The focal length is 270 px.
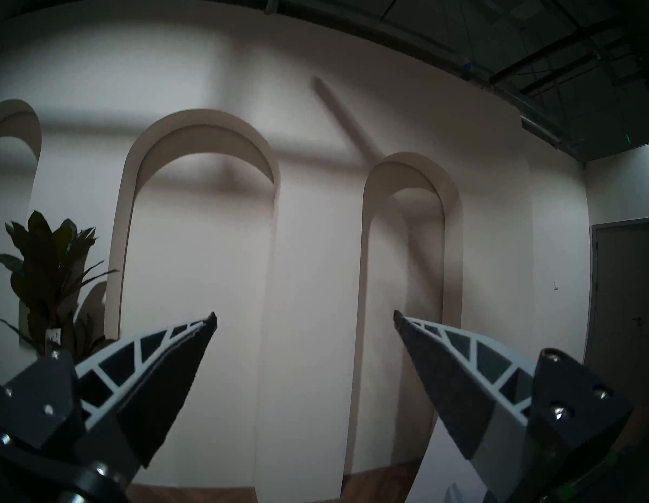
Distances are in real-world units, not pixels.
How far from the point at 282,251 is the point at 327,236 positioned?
271 mm

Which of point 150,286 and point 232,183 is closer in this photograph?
point 150,286

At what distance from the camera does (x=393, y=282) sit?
5.992 ft

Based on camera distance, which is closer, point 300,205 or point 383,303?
point 300,205

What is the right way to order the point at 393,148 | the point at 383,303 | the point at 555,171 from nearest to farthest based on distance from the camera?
1. the point at 393,148
2. the point at 383,303
3. the point at 555,171

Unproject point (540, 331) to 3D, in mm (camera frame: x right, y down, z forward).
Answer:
(2197, 811, 2421)

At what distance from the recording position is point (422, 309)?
6.190 ft

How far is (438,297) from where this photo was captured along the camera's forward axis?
194.2cm

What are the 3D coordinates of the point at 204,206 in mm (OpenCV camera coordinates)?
(-682, -253, 1442)

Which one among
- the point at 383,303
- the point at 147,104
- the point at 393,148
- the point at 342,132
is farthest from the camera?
the point at 383,303

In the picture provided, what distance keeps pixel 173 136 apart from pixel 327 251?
1.114m

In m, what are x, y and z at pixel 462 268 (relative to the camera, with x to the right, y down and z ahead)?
(0.958, 0.123, 1.804)

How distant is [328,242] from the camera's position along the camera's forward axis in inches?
58.25

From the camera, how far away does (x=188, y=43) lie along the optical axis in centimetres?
127.0

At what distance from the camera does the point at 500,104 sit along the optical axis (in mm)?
2135

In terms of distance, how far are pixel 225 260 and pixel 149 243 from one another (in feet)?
1.385

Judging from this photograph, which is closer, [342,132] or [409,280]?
[342,132]

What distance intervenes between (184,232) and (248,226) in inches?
14.11

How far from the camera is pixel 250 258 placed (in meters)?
1.511

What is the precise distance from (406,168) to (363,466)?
7.033 feet

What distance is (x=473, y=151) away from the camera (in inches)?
76.29

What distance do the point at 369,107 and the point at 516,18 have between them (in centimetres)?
448.2

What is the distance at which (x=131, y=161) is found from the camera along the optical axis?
47.44 inches
